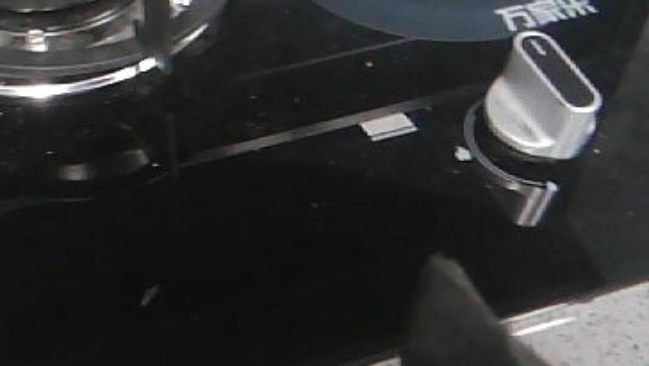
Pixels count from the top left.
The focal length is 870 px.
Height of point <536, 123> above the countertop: 0.8 inches
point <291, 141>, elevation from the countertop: 0.0 inches
